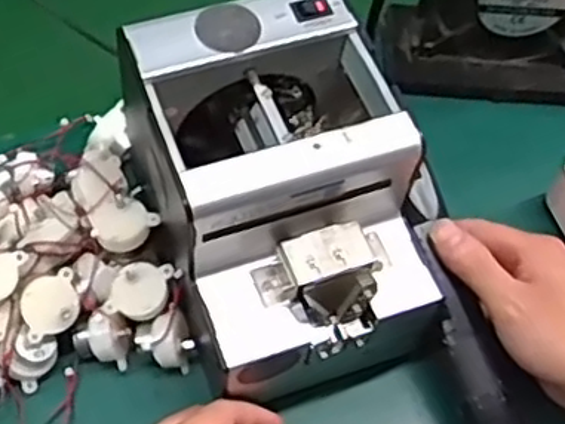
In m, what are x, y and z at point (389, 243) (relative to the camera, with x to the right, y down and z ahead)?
(0.058, 0.017, 0.471)

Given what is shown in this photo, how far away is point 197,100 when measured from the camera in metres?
0.473

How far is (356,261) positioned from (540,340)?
0.110m

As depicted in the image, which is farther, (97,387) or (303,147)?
(97,387)

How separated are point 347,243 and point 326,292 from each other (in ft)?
0.095

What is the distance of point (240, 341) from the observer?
0.436 meters

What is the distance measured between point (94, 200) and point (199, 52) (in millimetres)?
115

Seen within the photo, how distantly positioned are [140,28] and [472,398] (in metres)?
0.272

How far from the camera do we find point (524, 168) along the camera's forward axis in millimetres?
658

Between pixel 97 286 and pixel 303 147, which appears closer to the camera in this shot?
pixel 303 147

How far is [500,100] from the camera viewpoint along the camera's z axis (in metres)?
0.634

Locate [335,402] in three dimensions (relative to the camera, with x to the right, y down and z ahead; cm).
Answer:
(3.1, 11.3, 50.8)

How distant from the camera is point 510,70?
62.2 cm

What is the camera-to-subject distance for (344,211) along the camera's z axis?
18.71 inches

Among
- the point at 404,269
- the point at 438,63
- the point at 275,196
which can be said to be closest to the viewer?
the point at 275,196

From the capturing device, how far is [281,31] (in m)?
0.458

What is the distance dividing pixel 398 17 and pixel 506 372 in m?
0.294

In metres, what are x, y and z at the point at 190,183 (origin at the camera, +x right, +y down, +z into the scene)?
(-0.044, -0.014, 0.406)

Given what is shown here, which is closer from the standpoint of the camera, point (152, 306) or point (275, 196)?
point (275, 196)

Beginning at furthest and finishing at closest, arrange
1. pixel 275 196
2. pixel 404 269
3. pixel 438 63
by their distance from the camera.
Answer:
pixel 438 63, pixel 404 269, pixel 275 196

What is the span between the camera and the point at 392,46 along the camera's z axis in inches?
25.23

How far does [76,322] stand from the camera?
1.593 feet

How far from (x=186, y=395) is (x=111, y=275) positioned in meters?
0.083
